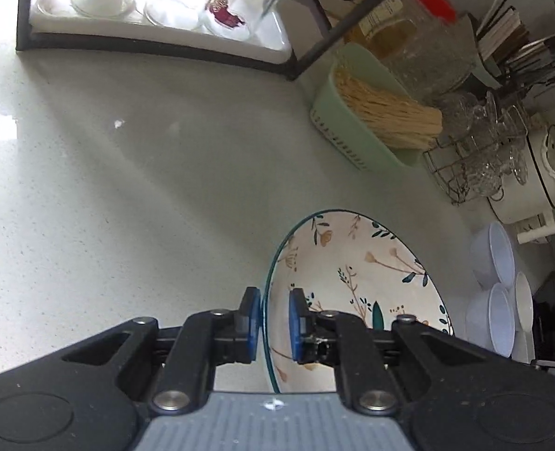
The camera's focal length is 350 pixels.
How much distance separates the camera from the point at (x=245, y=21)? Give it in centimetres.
about 31.3 cm
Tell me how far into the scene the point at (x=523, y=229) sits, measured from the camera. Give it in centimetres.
about 68.9 cm
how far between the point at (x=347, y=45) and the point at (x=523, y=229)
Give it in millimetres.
about 651 mm
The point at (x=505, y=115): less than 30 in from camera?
yes
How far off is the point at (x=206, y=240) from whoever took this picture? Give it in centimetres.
about 25.8 cm
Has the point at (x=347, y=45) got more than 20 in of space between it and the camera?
no
